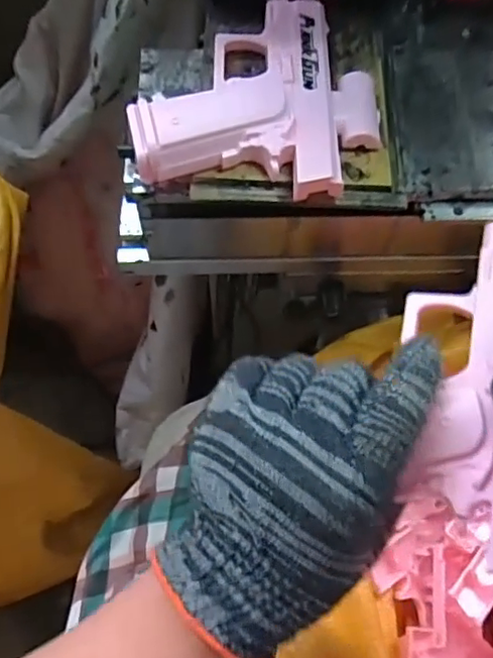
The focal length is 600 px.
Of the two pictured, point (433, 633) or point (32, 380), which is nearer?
point (433, 633)

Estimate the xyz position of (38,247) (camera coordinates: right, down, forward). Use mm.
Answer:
(-272, -106, 789)

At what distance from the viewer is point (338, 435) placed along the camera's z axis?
0.722 ft

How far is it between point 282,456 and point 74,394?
42.68 inches

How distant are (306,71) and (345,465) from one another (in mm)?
214

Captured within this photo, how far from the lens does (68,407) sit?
1244 mm

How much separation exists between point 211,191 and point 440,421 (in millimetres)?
162

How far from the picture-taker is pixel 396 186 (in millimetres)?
314

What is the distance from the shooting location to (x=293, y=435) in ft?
0.732

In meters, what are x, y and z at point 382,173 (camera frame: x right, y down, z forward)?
(0.071, -0.082, 0.313)

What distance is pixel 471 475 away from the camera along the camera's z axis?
224 mm

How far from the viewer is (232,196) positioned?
30.9 cm

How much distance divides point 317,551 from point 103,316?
0.650m

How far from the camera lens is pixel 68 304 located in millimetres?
829

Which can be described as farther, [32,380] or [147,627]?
[32,380]

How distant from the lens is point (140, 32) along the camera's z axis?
1.813 feet

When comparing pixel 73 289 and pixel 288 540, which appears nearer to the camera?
pixel 288 540

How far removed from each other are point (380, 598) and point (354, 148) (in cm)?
29.2

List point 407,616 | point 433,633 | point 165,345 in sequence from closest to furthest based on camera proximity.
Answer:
point 433,633
point 407,616
point 165,345

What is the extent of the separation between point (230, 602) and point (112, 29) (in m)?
0.509

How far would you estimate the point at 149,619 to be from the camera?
239mm

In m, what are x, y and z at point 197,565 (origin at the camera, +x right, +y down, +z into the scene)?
(-0.020, 0.094, 0.238)

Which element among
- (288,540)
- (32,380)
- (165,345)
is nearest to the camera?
(288,540)
